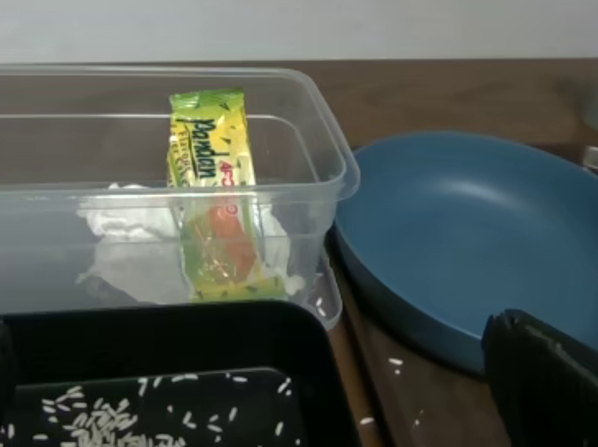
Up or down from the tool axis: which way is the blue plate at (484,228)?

down

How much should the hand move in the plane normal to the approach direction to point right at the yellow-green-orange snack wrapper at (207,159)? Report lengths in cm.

2.3 centimeters to the left, then 7.0 centimeters down

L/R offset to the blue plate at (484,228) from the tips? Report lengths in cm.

16.8 centimeters to the right

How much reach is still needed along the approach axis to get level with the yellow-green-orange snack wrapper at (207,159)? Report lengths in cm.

21.0 centimeters

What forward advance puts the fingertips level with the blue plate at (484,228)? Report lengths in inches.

9.5 inches

